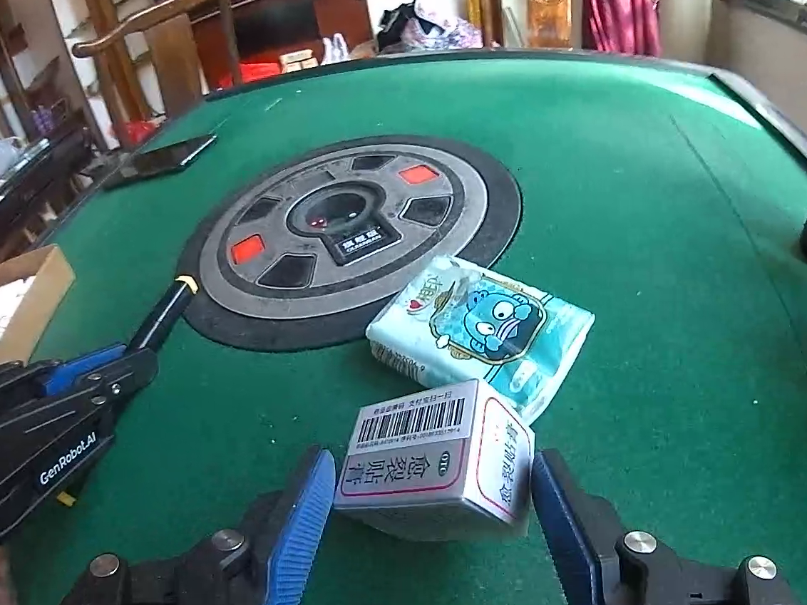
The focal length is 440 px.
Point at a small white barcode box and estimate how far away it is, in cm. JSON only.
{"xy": [438, 466], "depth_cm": 9.9}
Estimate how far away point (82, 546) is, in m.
0.136
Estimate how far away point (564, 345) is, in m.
0.150
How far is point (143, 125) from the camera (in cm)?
199.3
